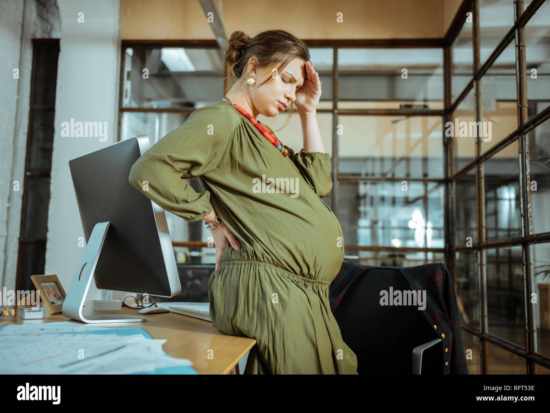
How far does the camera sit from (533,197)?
2174mm

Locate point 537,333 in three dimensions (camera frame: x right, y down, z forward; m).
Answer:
(1.32, 0.64, 2.15)

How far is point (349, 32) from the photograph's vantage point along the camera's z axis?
160 inches

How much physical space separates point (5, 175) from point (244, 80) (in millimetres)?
3806

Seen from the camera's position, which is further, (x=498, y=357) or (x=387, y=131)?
(x=387, y=131)

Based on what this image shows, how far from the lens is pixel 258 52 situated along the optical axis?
3.35 feet

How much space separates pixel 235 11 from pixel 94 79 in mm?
1477

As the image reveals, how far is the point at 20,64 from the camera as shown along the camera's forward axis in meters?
4.13

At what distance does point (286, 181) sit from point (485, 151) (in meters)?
2.45

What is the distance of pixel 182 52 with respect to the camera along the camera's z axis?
4.17 m

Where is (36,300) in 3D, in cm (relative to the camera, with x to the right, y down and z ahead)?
(-67, 26, 120)

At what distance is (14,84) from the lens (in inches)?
161

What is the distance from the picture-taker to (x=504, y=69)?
2.59 meters

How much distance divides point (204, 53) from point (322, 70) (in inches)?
45.5

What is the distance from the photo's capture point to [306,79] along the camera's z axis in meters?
1.14

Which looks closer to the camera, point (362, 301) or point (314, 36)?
point (362, 301)

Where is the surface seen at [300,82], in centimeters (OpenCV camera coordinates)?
(6, -30, 105)

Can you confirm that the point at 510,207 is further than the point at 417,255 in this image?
No

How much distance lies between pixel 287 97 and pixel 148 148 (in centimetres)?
35

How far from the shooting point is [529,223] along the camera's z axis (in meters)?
2.19

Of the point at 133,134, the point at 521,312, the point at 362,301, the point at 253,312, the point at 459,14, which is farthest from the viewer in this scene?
the point at 133,134

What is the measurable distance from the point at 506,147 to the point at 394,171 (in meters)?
1.37
